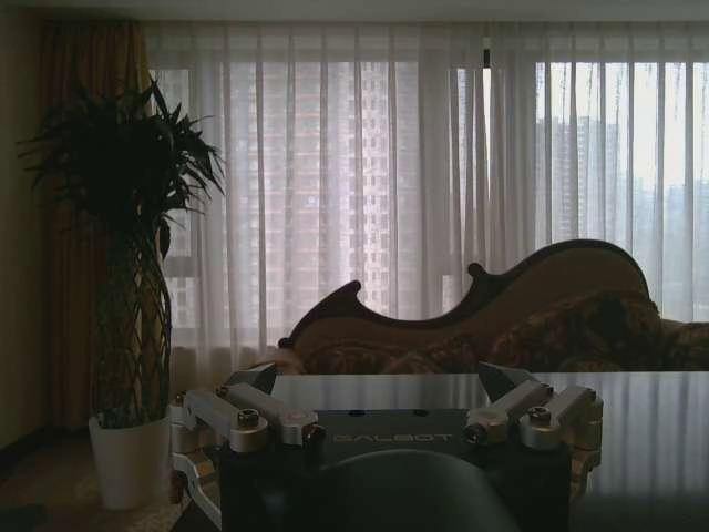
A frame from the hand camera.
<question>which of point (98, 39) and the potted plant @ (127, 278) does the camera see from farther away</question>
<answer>point (98, 39)</answer>
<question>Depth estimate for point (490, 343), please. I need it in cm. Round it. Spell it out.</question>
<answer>one hundred seventy-eight centimetres</answer>
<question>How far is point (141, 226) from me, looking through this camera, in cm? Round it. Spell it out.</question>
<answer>one hundred seventy-eight centimetres</answer>
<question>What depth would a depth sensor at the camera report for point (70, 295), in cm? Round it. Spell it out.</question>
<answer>two hundred thirty-one centimetres</answer>
